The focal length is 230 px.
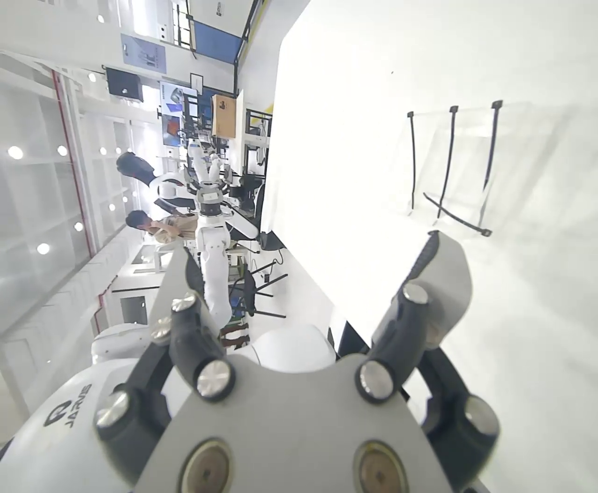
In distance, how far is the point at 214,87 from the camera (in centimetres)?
448.2

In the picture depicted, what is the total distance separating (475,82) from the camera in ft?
0.62

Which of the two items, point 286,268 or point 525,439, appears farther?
point 286,268

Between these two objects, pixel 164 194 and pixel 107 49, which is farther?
pixel 107 49

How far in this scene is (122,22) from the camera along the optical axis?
3.77m

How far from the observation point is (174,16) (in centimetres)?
401.2

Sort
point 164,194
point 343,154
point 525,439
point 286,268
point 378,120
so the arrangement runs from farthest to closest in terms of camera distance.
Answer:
point 286,268 > point 164,194 > point 343,154 > point 378,120 > point 525,439

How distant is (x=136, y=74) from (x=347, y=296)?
19.638ft

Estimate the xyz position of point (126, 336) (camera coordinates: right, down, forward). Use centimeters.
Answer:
(-48.3, 27.7, 56.3)

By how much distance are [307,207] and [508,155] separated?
35.4 cm

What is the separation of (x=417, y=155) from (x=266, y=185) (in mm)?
612

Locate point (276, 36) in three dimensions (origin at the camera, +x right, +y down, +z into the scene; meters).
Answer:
(-0.311, -2.248, 2.371)

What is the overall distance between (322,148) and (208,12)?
4407 millimetres

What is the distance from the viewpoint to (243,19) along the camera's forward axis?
316.1cm

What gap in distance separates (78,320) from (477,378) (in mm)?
6333

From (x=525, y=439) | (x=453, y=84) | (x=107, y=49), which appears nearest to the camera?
(x=525, y=439)

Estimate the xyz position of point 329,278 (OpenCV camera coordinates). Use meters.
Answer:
(0.051, 0.083, 0.404)

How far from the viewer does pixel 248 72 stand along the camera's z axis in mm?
3592

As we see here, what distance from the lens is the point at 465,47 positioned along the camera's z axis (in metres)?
0.20

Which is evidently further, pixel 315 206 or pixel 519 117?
pixel 315 206

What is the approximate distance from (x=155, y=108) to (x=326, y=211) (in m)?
6.19

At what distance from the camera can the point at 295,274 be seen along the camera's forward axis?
230.6cm

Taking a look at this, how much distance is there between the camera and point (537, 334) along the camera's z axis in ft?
0.50
